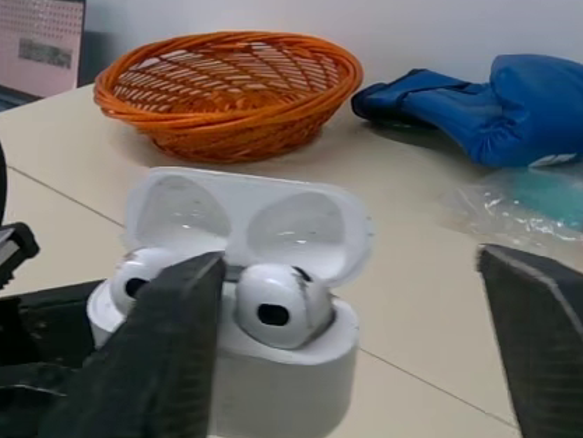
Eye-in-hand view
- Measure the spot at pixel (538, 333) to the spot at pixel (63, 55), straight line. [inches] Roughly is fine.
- Just about 40 inches.
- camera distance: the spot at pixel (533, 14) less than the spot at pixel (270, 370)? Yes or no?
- no
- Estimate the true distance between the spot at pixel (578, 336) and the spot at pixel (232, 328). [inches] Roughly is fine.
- Somewhere around 2 inches.
